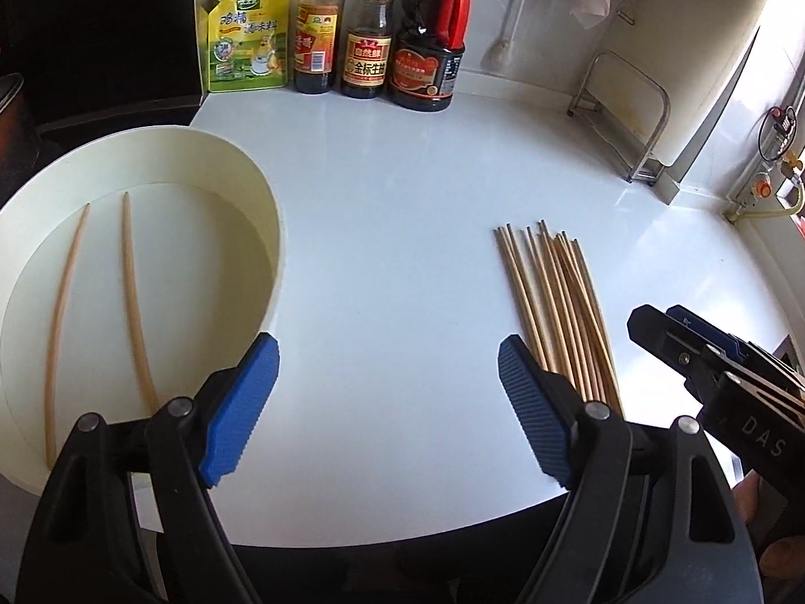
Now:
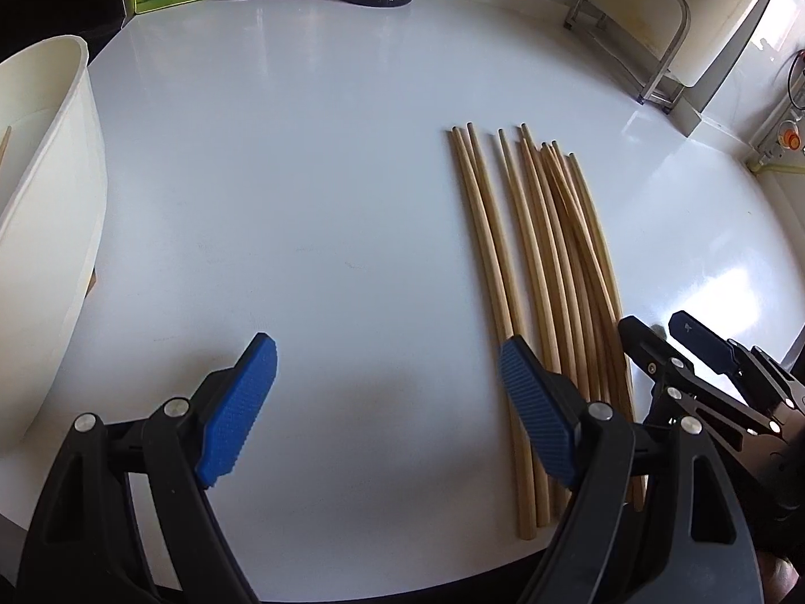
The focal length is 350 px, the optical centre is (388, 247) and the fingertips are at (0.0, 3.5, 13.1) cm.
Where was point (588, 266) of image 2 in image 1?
[590, 327]
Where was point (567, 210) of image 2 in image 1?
[574, 285]
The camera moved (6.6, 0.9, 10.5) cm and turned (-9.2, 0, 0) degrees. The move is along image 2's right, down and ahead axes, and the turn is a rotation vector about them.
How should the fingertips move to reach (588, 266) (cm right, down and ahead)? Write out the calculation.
Same point in image 1: (590, 327)
Lens distortion: too large to triangulate
Estimated depth ≈ 17.5 cm
Right of the camera ≈ 11.3 cm
Down from the camera ≈ 1.1 cm
From the fingertips = (right, down, depth) - fingertips = (11.3, 1.1, 17.5) - (0.0, 3.5, 13.1) = (11.3, -2.4, 4.4) cm
Would the fingertips close on that exact spot? no
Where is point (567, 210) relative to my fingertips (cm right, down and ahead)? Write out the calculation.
Same point in image 1: (574, 285)
Lens distortion: too large to triangulate
Estimated depth ≈ 19.8 cm
Right of the camera ≈ 11.2 cm
Down from the camera ≈ -2.3 cm
From the fingertips = (right, down, depth) - fingertips = (11.2, -2.3, 19.8) - (0.0, 3.5, 13.1) = (11.2, -5.8, 6.7) cm
Would the fingertips close on that exact spot? no
